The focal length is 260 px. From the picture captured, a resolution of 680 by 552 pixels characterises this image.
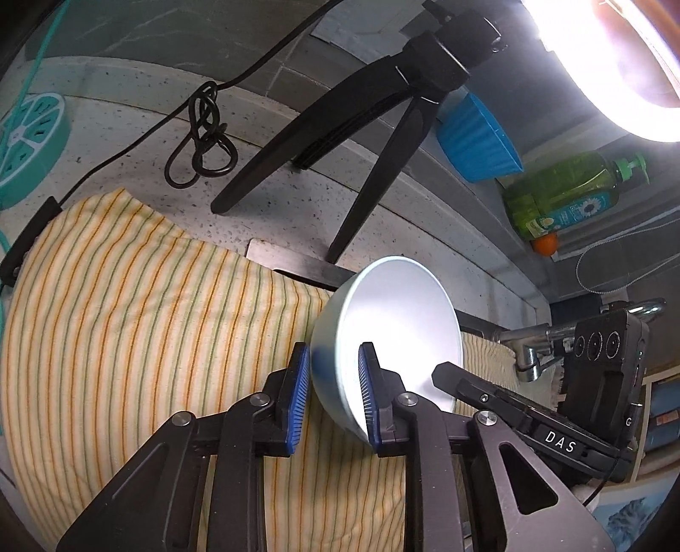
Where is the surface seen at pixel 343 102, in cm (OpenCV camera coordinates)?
(0.4, -8.6, 10.4)

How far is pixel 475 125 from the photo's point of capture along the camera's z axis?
20.5 cm

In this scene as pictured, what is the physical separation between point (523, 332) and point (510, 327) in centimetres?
12.8

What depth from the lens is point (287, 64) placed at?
0.154 meters

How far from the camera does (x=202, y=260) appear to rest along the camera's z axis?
149 millimetres

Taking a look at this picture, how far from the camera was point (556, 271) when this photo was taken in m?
0.550

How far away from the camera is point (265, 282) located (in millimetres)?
168

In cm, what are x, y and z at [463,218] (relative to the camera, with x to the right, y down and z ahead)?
(16.8, -8.3, 30.7)

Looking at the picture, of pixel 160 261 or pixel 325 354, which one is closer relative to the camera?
pixel 325 354

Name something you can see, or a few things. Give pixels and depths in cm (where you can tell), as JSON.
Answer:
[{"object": "green soap bottle", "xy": [570, 195]}, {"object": "pale blue bowl", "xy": [395, 322], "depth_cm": 17.8}, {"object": "speckled counter", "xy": [140, 106]}, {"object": "faucet", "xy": [531, 344], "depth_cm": 31.2}, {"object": "teal power strip", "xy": [30, 140]}, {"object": "bright ring light", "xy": [610, 63]}]

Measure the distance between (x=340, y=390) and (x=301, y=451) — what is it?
3.03 inches

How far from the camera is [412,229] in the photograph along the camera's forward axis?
0.317 m

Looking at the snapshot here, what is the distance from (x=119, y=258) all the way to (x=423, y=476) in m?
0.169

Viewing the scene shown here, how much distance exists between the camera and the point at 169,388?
109mm

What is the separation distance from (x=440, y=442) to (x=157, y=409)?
132 millimetres

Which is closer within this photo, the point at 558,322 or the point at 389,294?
the point at 389,294

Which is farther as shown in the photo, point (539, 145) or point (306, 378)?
point (539, 145)

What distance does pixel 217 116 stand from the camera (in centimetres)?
9.6
